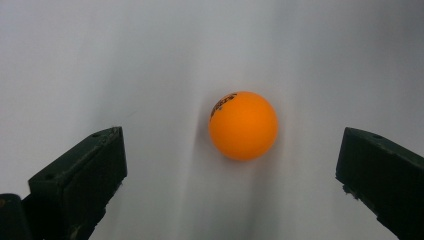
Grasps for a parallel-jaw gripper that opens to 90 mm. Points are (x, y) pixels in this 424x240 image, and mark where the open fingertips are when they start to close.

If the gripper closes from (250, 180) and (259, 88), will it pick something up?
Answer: Yes

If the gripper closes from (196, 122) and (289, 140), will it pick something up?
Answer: Yes

